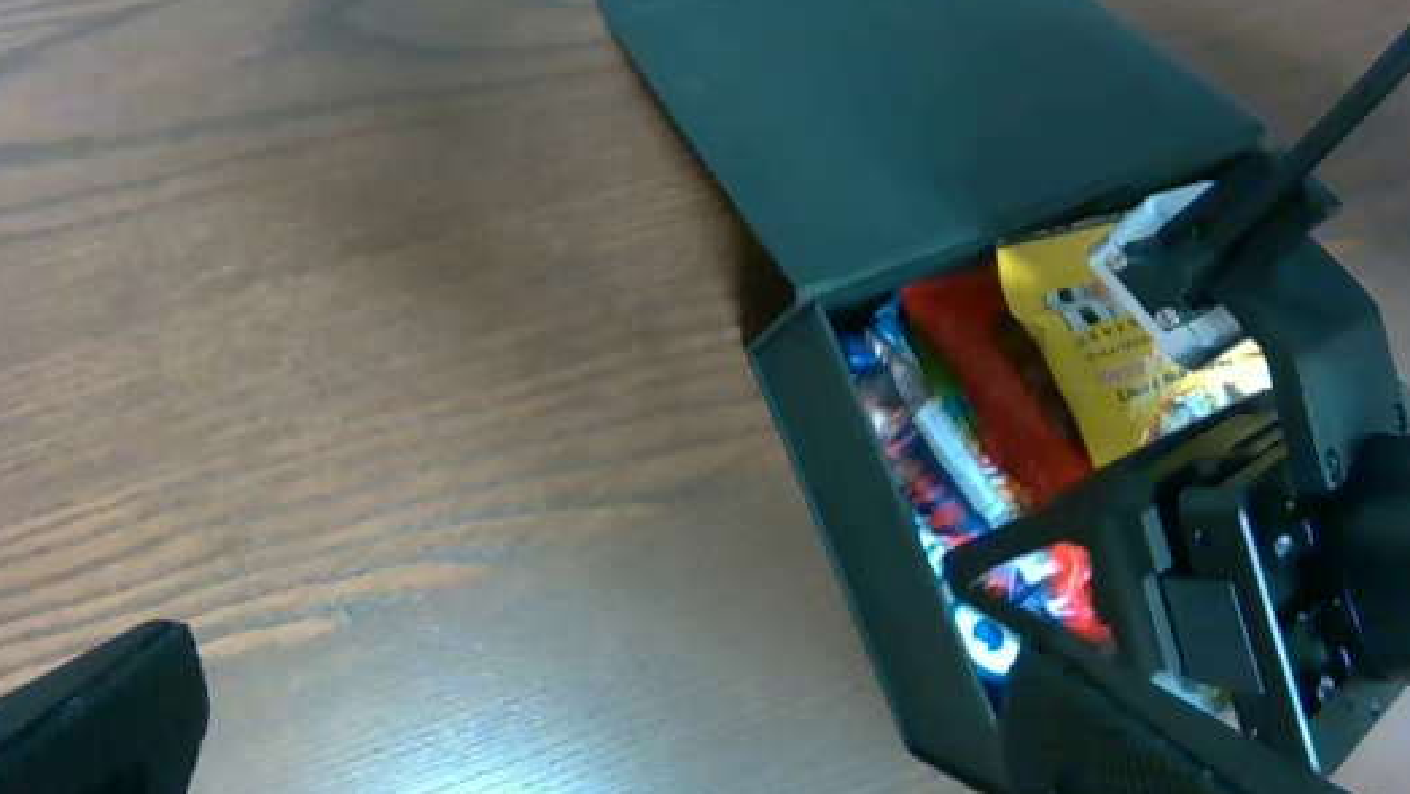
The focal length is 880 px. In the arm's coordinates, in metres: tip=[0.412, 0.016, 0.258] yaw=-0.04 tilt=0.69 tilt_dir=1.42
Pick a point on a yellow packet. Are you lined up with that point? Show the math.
Yellow packet: pixel (1136, 399)
Going straight down, the gripper lands at: (535, 593)
Error right in the image: about 0.213 m
Error up in the image: about 0.070 m
Image right, in the arm's axes = (cos(yaw), sin(yaw)) = (cos(-0.04), sin(-0.04)) = (0.999, -0.040)
Image up, in the arm's axes = (-sin(yaw), cos(yaw)) = (0.040, 0.999)
Move = error right * image right + error up * image up = 0.213 * (0.999, -0.040) + 0.070 * (0.040, 0.999) = (0.216, 0.061) m
New position = tip + move = (0.412, 0.016) + (0.216, 0.061) = (0.628, 0.077) m
Length of the move = sqrt(0.216^2 + 0.061^2) = 0.224 m
Lined up (within 0.02 m)? 0.224 >= 0.02, so no
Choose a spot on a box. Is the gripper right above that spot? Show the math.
Box: pixel (926, 109)
Going straight down, the gripper lands at: (535, 593)
Error right in the image: about 0.153 m
Error up in the image: about 0.190 m
Image right, in the arm's axes = (cos(yaw), sin(yaw)) = (cos(-0.04), sin(-0.04)) = (0.999, -0.040)
Image up, in the arm's axes = (-sin(yaw), cos(yaw)) = (0.040, 0.999)
Move = error right * image right + error up * image up = 0.153 * (0.999, -0.040) + 0.190 * (0.040, 0.999) = (0.160, 0.184) m
New position = tip + move = (0.412, 0.016) + (0.160, 0.184) = (0.572, 0.200) m
Length of the move = sqrt(0.160^2 + 0.184^2) = 0.244 m
Lined up (within 0.02 m)? 0.244 >= 0.02, so no
